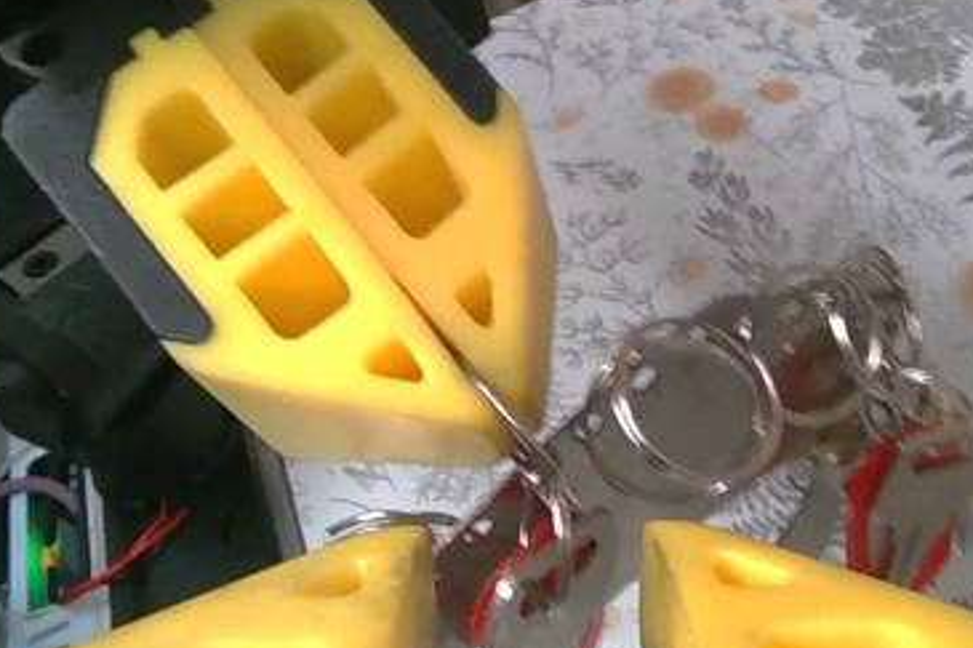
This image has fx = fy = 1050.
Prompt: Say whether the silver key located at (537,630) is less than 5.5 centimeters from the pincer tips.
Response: Yep.

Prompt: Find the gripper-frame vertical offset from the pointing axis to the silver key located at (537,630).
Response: Down by 3.0 centimeters.

